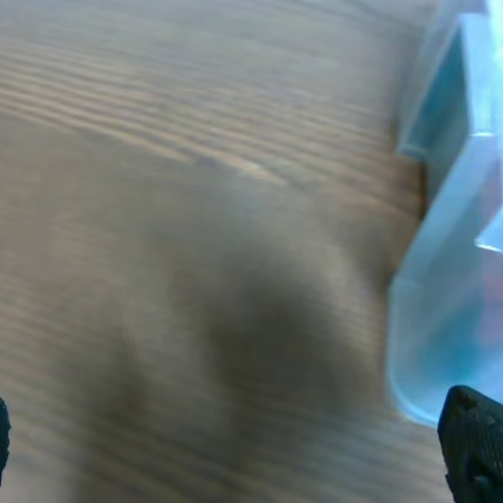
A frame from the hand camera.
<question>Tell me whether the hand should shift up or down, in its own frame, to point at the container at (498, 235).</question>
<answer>up</answer>
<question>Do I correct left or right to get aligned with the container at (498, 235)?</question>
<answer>right</answer>
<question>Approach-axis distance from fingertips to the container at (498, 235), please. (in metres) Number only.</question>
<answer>0.033</answer>
